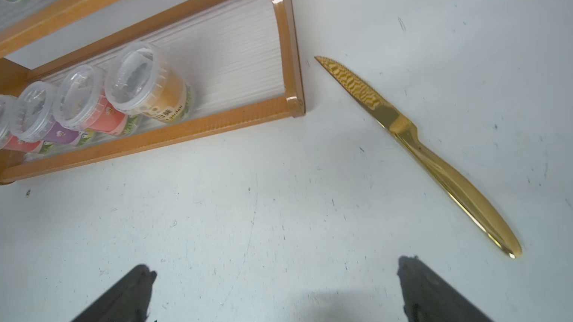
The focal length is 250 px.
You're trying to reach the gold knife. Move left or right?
right
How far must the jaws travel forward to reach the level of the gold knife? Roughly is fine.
119 mm
